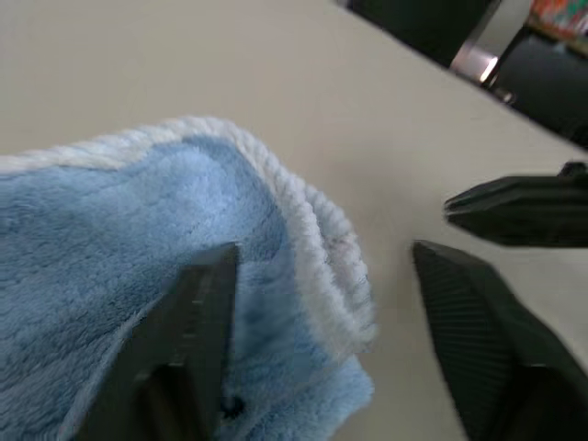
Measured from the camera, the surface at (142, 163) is 104 mm away.
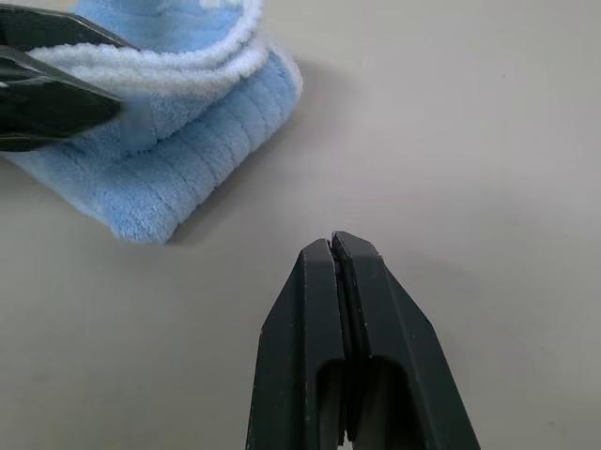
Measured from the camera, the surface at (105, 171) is 133 mm away.
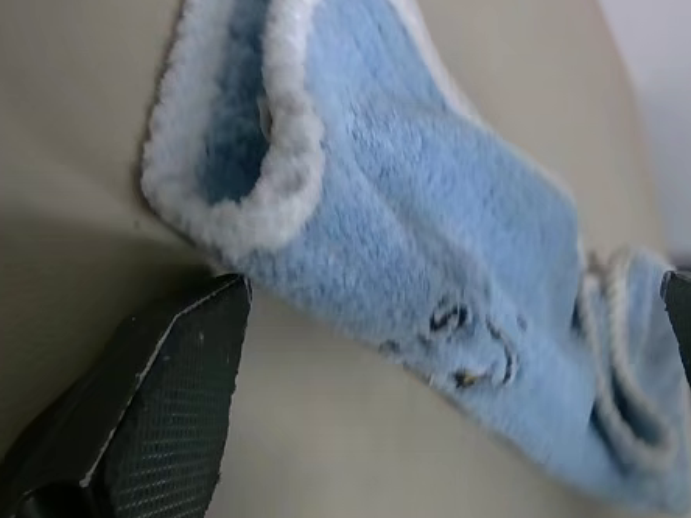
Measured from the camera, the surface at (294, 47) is 97 mm away.
